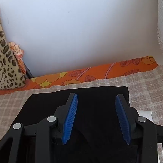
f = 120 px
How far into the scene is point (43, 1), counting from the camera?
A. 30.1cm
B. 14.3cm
A
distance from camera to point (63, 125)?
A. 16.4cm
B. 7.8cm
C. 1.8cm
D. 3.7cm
B
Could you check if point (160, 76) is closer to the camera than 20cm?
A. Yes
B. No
B
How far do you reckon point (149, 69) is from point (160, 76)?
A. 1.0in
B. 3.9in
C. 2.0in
C
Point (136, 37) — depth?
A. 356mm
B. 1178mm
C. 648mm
A
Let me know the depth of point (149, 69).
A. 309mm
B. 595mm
A
